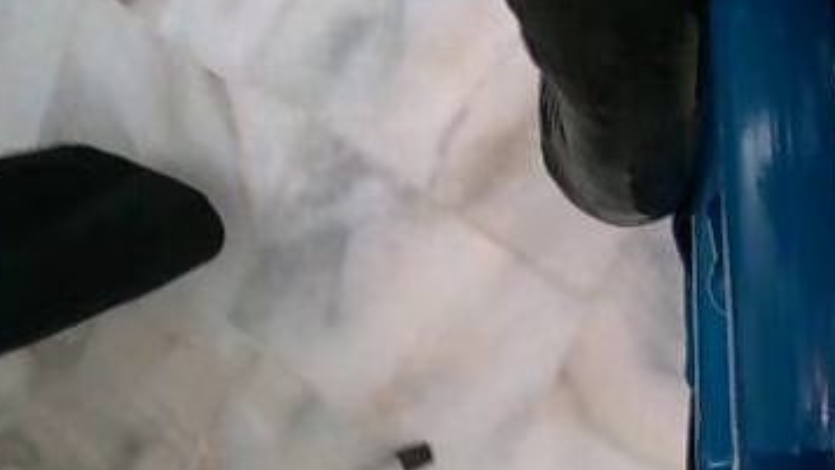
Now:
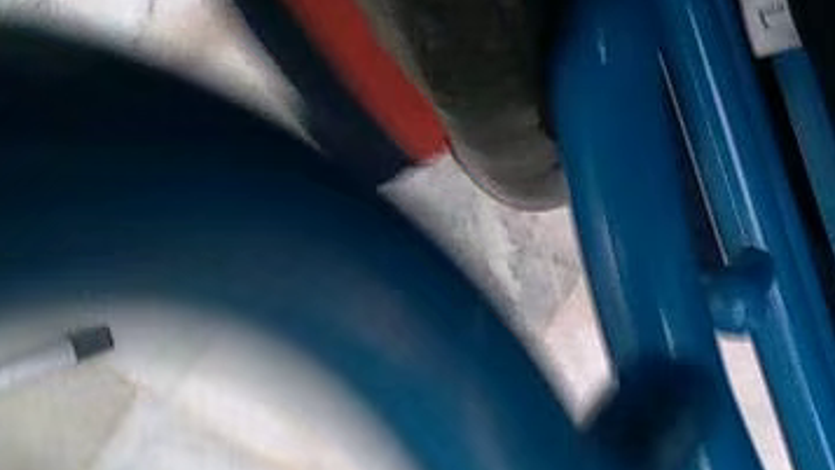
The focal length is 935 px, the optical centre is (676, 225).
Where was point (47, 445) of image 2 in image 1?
out of view
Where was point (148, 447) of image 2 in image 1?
out of view
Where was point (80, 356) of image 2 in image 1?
out of view
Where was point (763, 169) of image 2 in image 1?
moved
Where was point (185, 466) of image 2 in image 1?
out of view
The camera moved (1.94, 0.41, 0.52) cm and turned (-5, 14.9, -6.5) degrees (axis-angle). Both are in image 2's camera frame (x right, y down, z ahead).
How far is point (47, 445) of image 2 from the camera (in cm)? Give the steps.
In image 1: out of view, so can't triangulate
Depth ~ 92.1 cm
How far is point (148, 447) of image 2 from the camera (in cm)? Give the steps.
In image 1: out of view, so can't triangulate
Depth ~ 91.4 cm
